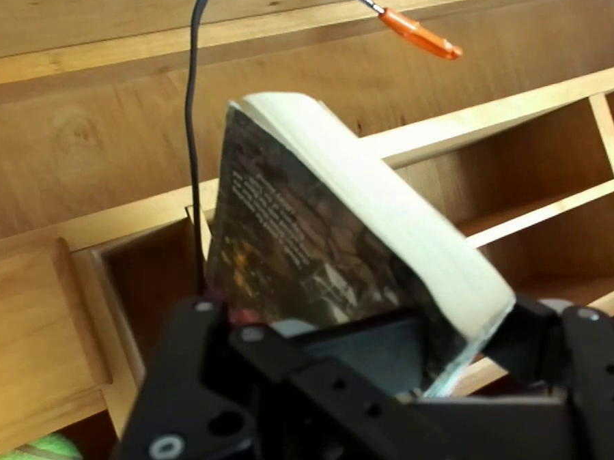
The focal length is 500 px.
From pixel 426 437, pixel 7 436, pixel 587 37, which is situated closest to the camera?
pixel 426 437

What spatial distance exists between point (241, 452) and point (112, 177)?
38.0 cm

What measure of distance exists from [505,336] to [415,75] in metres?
0.427

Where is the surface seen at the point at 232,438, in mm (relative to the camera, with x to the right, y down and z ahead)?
(-12, 35, 84)

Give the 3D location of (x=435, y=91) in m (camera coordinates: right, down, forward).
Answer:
(0.136, -0.147, 0.524)

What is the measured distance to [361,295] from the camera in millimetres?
153

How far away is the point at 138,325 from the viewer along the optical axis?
0.406m

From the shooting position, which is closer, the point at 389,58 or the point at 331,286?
the point at 331,286

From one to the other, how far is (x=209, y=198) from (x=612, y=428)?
0.842 feet

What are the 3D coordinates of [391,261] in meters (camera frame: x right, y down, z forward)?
(0.024, 0.009, 0.142)

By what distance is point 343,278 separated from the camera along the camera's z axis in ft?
0.516

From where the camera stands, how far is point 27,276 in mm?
258

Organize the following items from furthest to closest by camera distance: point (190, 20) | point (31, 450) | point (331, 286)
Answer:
point (190, 20)
point (31, 450)
point (331, 286)

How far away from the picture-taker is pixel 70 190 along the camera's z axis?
0.414 m

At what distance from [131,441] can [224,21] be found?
397 millimetres

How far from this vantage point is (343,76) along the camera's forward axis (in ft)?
1.622

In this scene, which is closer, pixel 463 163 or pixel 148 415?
pixel 148 415

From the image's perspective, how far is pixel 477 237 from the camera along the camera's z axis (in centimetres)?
35.8

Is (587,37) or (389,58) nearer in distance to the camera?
(389,58)

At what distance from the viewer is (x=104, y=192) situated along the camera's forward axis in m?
0.421

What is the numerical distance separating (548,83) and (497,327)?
1.714 feet

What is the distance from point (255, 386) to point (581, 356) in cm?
6.6

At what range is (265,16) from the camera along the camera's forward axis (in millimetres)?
432
